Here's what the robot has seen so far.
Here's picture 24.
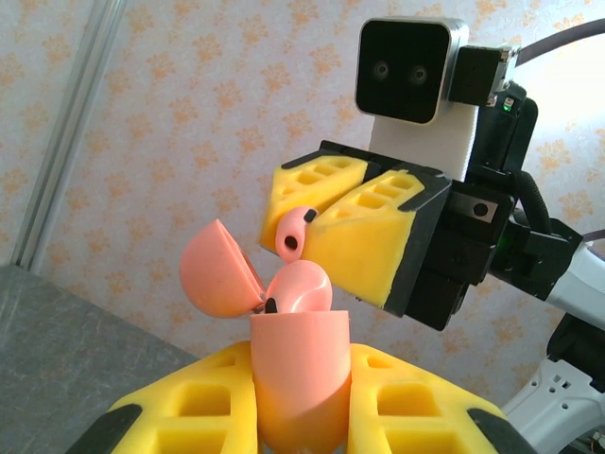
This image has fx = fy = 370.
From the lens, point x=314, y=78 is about 666 millimeters away.
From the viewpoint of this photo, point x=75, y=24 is 648 millimeters away.
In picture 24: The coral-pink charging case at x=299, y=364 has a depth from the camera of 72 millimeters.
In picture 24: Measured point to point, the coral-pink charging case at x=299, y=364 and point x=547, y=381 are 442 millimeters apart.
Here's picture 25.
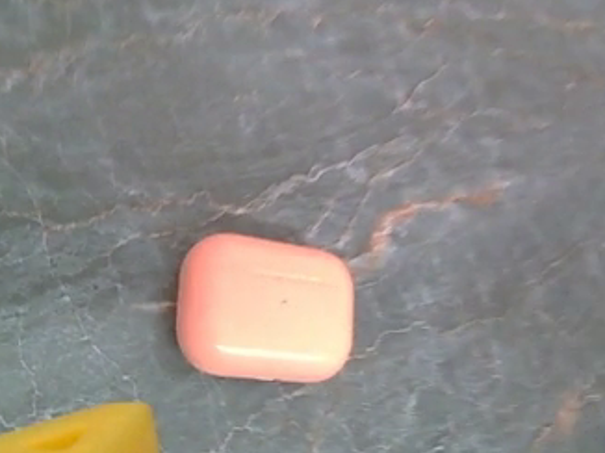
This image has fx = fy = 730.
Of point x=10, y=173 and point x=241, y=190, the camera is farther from point x=241, y=190.
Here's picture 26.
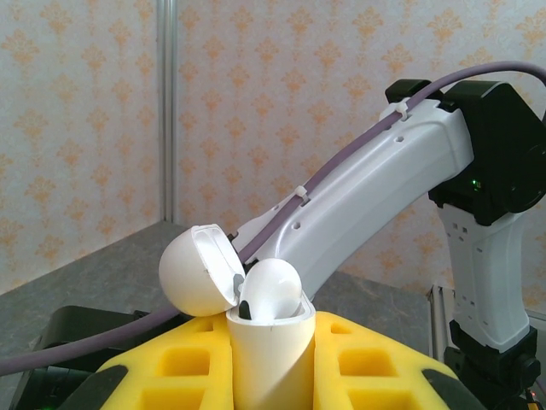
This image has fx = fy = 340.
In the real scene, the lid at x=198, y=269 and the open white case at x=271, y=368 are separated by 25 millimeters, point to point.
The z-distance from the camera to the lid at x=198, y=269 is 70 millimeters.
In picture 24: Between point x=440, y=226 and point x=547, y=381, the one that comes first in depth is point x=440, y=226.
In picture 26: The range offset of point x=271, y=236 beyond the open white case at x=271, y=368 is 154 millimeters.
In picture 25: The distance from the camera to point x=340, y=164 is 291 millimeters.
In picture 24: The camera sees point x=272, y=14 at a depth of 663 millimeters.
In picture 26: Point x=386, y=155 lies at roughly 224 millimeters from the camera.
